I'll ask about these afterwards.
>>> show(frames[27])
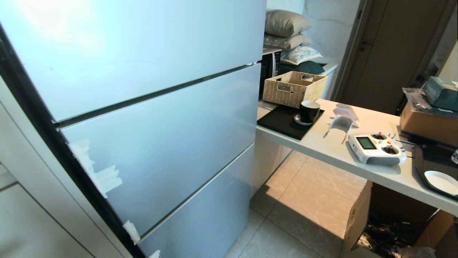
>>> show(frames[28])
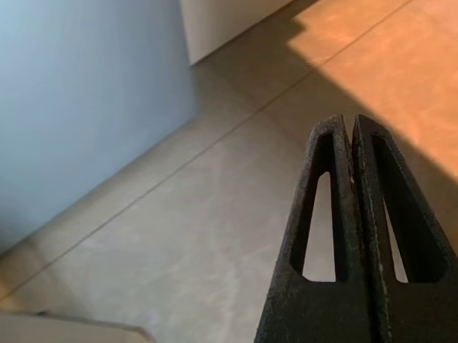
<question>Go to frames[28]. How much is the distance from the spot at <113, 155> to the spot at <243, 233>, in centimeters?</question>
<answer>The spot at <113, 155> and the spot at <243, 233> are 33 cm apart.</answer>
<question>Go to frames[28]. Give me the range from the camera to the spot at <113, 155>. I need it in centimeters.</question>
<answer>Measured from the camera, the spot at <113, 155> is 113 cm away.</answer>
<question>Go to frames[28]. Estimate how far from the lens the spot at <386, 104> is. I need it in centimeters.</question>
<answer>From the lens, the spot at <386, 104> is about 126 cm away.</answer>
